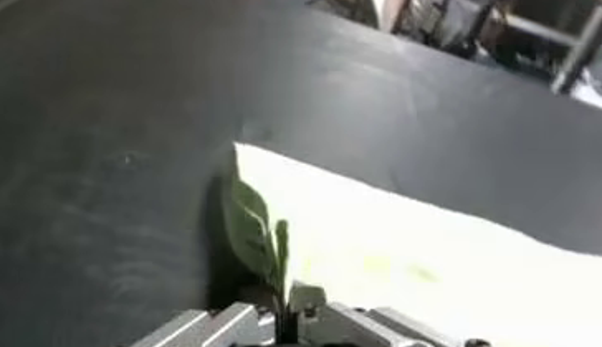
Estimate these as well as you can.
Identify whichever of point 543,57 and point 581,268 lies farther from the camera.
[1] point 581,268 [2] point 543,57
2

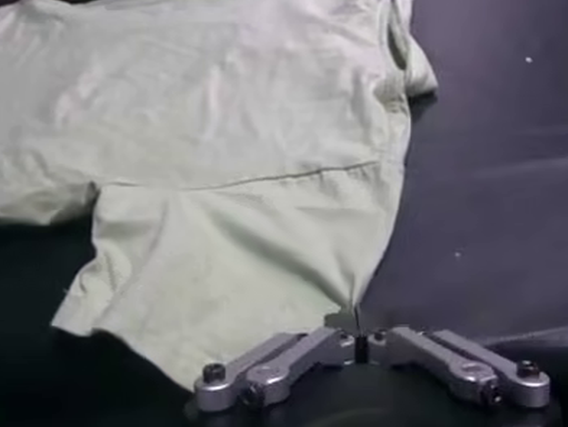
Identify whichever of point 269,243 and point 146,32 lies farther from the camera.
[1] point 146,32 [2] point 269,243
1

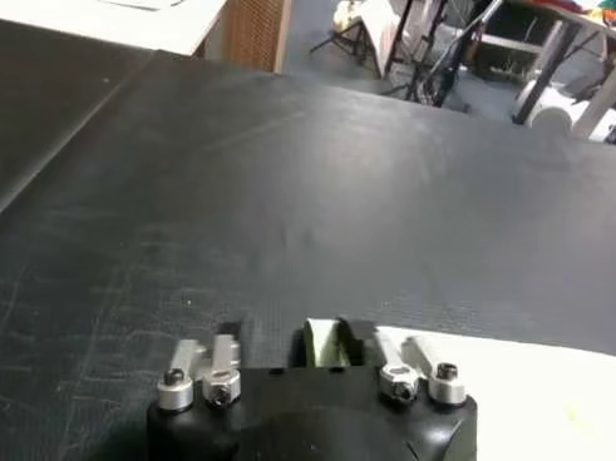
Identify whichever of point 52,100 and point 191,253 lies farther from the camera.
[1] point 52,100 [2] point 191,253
1

